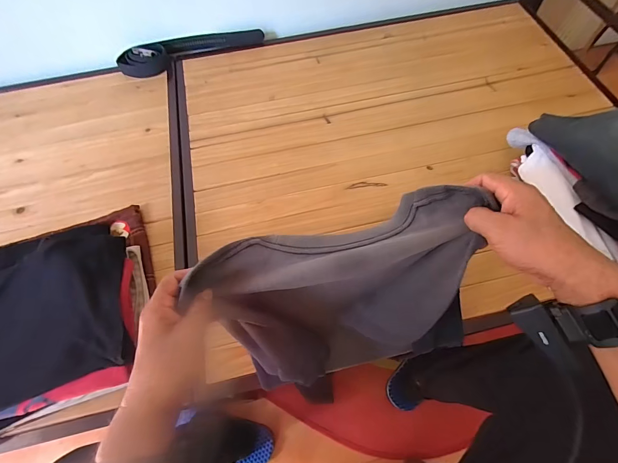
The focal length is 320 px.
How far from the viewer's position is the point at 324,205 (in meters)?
0.608

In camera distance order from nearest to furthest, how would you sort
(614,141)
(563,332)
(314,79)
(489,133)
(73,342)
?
(563,332), (73,342), (614,141), (489,133), (314,79)

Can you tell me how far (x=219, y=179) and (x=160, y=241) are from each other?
0.161 metres

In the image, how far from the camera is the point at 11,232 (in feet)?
1.923

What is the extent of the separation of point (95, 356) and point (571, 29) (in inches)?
65.74

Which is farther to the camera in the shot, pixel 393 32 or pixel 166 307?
pixel 393 32

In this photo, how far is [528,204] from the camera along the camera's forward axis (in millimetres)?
298

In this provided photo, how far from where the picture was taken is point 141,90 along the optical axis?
0.761 metres

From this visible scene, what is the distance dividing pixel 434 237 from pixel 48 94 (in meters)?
0.947

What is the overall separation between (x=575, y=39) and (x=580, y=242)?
1.344 meters

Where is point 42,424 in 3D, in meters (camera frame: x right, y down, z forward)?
(-0.383, 0.277, 0.460)

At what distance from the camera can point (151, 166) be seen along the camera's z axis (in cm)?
66.9

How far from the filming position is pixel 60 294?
44.0 centimetres

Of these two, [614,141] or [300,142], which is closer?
[614,141]

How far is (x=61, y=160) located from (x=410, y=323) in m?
0.747

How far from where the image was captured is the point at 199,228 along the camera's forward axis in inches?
23.06

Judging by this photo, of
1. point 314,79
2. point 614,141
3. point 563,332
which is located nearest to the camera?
point 563,332

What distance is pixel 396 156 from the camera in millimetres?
650

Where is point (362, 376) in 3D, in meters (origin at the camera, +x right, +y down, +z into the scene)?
(0.142, 0.385, 0.852)

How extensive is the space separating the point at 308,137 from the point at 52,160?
53.8 cm

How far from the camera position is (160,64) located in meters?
0.790

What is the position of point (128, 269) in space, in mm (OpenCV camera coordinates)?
(-273, 58, 484)

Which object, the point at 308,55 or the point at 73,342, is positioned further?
the point at 308,55
